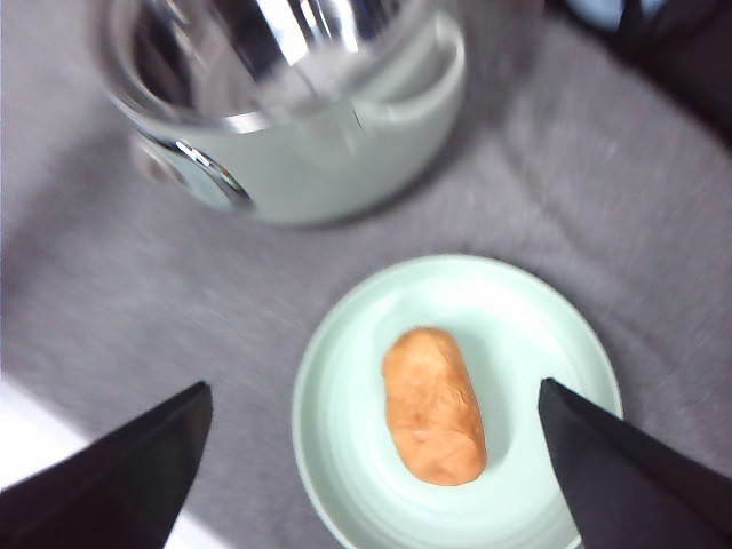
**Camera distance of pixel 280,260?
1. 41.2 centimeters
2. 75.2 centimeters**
1

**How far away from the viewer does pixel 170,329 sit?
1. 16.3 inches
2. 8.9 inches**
1

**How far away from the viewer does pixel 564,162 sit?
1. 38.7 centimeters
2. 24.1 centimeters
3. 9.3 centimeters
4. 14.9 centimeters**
1

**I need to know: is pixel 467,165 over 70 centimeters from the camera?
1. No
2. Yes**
1

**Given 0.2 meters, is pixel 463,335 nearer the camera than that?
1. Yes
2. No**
2

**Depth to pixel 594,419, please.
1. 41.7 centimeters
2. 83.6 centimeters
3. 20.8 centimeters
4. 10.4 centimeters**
4

